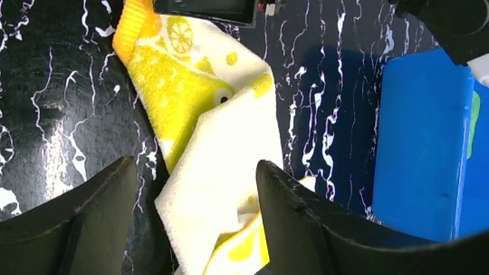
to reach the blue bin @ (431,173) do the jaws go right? Yes
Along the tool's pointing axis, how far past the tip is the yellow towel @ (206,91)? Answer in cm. 15.9 cm
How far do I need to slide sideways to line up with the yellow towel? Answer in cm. 0.6 cm to the right
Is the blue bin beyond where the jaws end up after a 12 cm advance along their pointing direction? Yes
